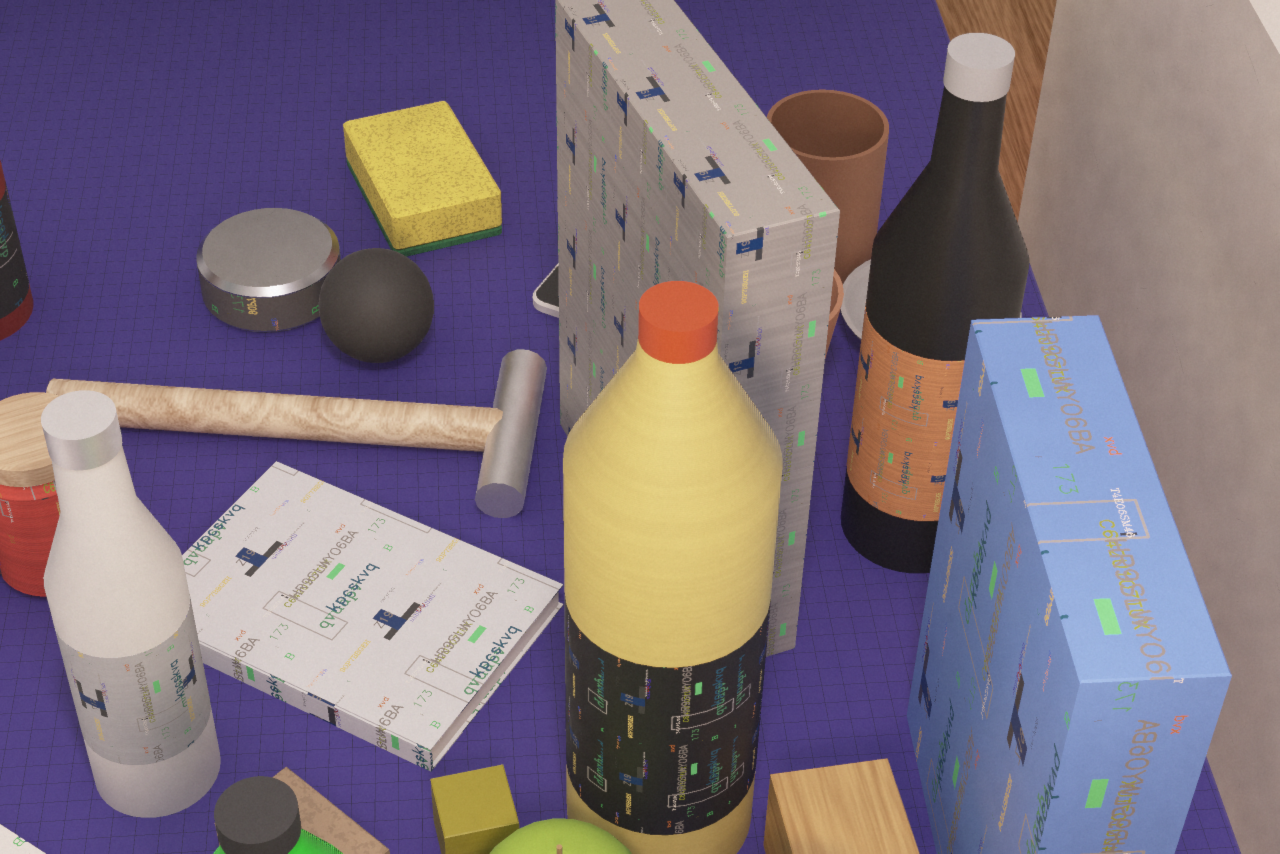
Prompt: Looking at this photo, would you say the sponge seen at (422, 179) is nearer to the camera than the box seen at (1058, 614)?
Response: No.

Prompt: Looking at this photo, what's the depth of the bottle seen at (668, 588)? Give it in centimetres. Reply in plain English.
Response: The bottle seen at (668, 588) sits about 82.4 centimeters away.

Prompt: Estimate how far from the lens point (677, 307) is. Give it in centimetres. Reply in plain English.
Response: 78.2 centimeters or so.

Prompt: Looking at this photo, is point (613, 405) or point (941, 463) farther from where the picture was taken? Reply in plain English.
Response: The farther one is point (941, 463).

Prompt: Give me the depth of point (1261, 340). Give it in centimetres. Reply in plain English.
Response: Maybe 124.7 centimeters.

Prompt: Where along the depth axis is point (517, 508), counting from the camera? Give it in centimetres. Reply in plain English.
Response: I'd estimate 112.9 centimeters.

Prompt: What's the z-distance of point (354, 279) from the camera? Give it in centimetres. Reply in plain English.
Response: 118.4 centimeters, roughly.

